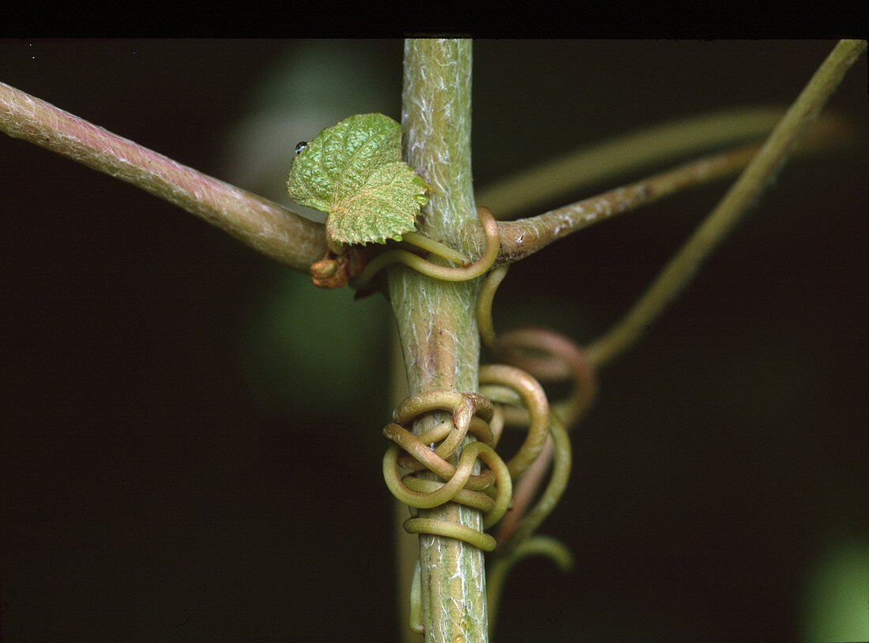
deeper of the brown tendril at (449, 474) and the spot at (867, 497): spot at (867, 497)
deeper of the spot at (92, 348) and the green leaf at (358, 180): spot at (92, 348)
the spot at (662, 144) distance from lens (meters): 0.137
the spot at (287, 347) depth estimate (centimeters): 13.2
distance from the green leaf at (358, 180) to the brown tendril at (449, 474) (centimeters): 2.7
